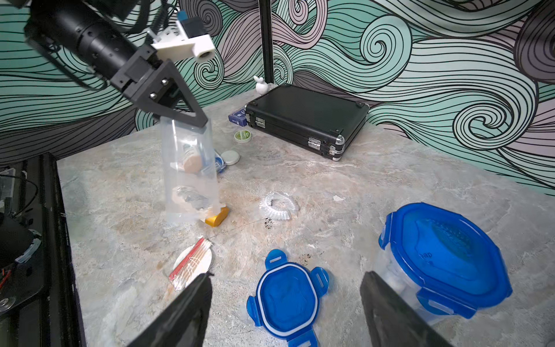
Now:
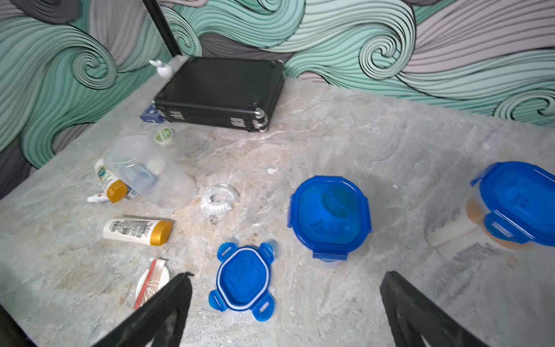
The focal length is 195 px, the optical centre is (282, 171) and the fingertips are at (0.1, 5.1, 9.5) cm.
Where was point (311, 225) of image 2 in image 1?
[417, 254]
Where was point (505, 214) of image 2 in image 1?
out of view
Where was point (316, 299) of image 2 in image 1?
out of view
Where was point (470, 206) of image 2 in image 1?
out of view
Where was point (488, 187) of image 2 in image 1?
out of view
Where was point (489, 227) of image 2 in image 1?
out of view
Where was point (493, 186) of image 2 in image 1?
out of view
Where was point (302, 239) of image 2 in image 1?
[408, 264]
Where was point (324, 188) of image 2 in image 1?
[434, 219]
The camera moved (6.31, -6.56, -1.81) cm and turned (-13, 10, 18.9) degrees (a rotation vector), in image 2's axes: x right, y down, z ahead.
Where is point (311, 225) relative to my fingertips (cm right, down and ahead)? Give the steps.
Match in image 1: (417, 254)
Lens distortion: small
With the camera's turn undone = (417, 254) rotated by (13, -10, -18.9) degrees = (378, 165)
Disparity in x = 378 - 311 = 67 px
Pixels from centre = 378 - 282 = 96 px
Depth = (focal length · move right - pixels from centre · move ahead) / disparity = (195 · 6.31 - 96 · (-1.81)) / 67 = (1230.45 - (-173.76)) / 67 = 1404.21 / 67 = 21.0 cm
Right of the camera ≈ 3.1 cm
Down from the camera ≈ 5.4 cm
Offset = (right, down, depth) - fingertips = (3.1, 5.4, 21.0) - (0.1, 5.1, 9.5) = (3.0, 0.3, 11.5) cm
If I closed now, would that point be between the fingertips? no
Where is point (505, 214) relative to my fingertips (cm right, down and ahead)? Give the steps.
Match in image 1: out of view, so can't triangulate
Depth ≈ 19.8 cm
Right of the camera ≈ 22.7 cm
Down from the camera ≈ 4.1 cm
Offset = (right, down, depth) - fingertips = (22.7, 4.1, 19.8) - (0.1, 5.1, 9.5) = (22.6, -1.0, 10.3) cm
If I closed now, would that point be between the fingertips? no
